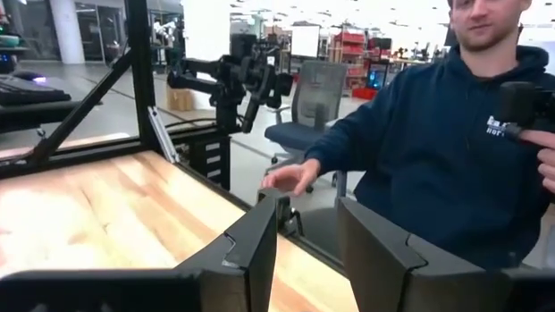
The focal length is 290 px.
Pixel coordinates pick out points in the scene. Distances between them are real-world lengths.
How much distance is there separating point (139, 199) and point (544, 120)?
64.4 centimetres

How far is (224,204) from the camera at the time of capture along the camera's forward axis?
0.546 meters

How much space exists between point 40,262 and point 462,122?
0.697m

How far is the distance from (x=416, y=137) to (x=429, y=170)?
0.072m

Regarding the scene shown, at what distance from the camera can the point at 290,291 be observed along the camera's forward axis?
0.351 metres

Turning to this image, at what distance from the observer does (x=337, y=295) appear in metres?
0.349

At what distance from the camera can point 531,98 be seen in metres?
0.364

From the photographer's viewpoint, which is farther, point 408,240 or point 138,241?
point 138,241

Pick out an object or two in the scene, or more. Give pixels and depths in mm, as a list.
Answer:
- dark blue hoodie (441, 137): 547 mm

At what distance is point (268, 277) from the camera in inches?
3.28

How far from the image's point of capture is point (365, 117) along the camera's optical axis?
67.4cm

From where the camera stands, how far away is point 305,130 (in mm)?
2276

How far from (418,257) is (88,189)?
64.8cm

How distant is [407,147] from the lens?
597mm

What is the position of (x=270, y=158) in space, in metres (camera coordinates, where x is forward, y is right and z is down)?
(2.648, -0.065, 0.025)

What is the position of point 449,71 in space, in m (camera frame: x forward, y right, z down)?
(0.566, 0.340, -0.168)

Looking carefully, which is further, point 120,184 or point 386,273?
point 120,184

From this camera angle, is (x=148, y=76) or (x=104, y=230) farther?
(x=148, y=76)
